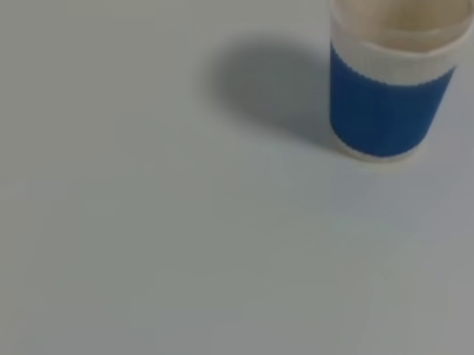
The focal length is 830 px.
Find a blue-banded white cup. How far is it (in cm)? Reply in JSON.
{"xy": [389, 71], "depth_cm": 36.4}
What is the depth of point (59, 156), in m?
0.427
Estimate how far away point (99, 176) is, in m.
0.419
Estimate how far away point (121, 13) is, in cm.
49.9
